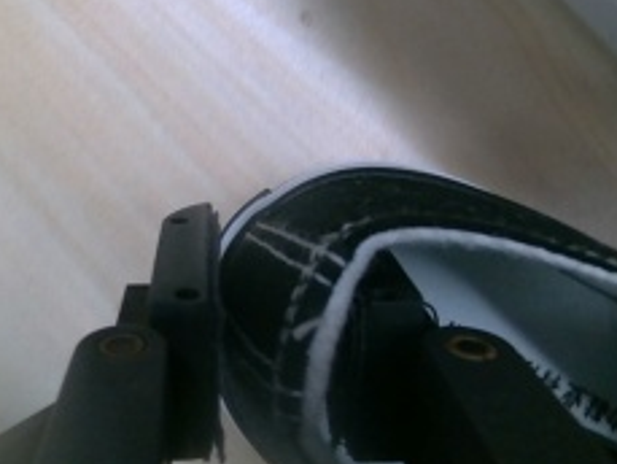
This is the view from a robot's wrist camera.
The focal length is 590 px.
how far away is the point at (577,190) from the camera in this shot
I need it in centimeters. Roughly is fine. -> 15 centimeters
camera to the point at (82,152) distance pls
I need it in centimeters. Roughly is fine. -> 14 centimeters
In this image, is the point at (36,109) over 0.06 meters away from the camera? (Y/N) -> Y
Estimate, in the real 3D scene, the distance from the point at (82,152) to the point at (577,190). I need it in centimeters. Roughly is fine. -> 12 centimeters
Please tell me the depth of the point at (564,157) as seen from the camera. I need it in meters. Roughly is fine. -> 0.15 meters
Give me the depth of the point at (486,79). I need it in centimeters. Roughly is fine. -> 15 centimeters
